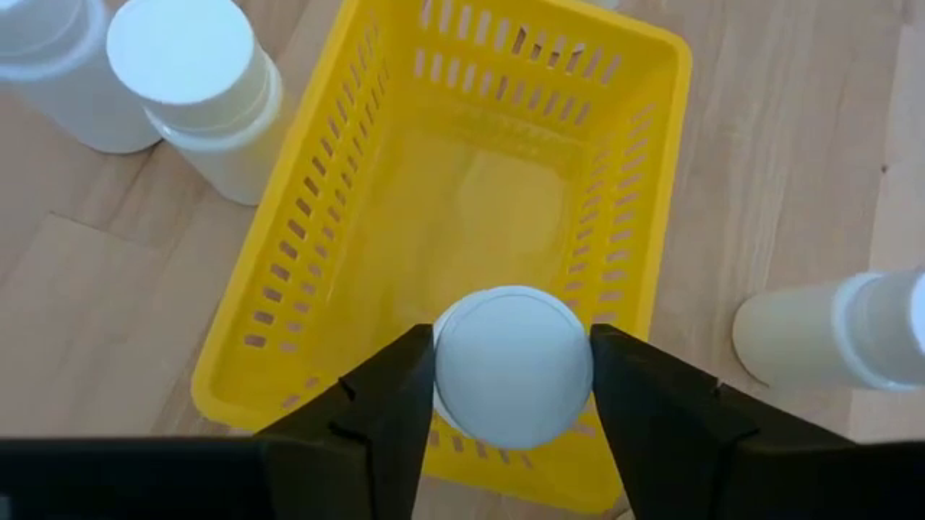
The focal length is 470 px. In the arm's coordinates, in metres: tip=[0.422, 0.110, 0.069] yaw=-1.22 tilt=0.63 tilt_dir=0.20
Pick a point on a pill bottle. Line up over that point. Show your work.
Pill bottle: at (512, 364)
Spot straight below the gripper: (509, 341)
Offset right in the picture ≈ 0.000 m
Offset up in the picture ≈ -0.006 m
Picture right, in the arm's axes = (cos(yaw), sin(yaw)) = (cos(-1.22), sin(-1.22)) = (0.344, -0.939)
Picture up, in the arm's axes = (-sin(yaw), cos(yaw)) = (0.939, 0.344)
Move = offset right × picture right + offset up × picture up = 0.000 × (0.344, -0.939) + (-0.006) × (0.939, 0.344) = (-0.006, -0.002) m
New position = tip + move = (0.422, 0.110) + (-0.006, -0.002) = (0.416, 0.108) m
Distance to move = √((-0.006)² + (-0.002)²) = 0.006 m
Already lined up (within 0.02 m)? 0.006 < 0.02, so yes
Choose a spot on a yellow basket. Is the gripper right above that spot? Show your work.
Yellow basket: at (333, 246)
Spot straight below the gripper: (509, 341)
Offset right in the picture ≈ -0.053 m
Offset up in the picture ≈ 0.041 m
Picture right, in the arm's axes = (cos(yaw), sin(yaw)) = (cos(-1.22), sin(-1.22)) = (0.344, -0.939)
Picture up, in the arm's axes = (-sin(yaw), cos(yaw)) = (0.939, 0.344)
Move = offset right × picture right + offset up × picture up = -0.053 × (0.344, -0.939) + 0.041 × (0.939, 0.344) = (0.020, 0.064) m
New position = tip + move = (0.422, 0.110) + (0.020, 0.064) = (0.442, 0.174) m
Distance to move = √(0.020² + 0.064²) = 0.067 m
Lined up (within 0.02 m)? 0.067 ≥ 0.02, so no
